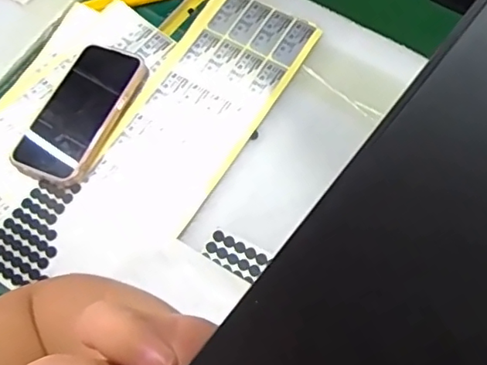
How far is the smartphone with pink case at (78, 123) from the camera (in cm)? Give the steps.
Edges: (123, 52), (38, 179)
Physical size ≈ 15.0 cm
Size in pixels = √((123 - 38)² + (179 - 52)²) = 153 px
Focal length ≈ 550 px
Distance = focal length × physical size / size in pixels = 550 × 15.0 / 153 = 53.9 cm
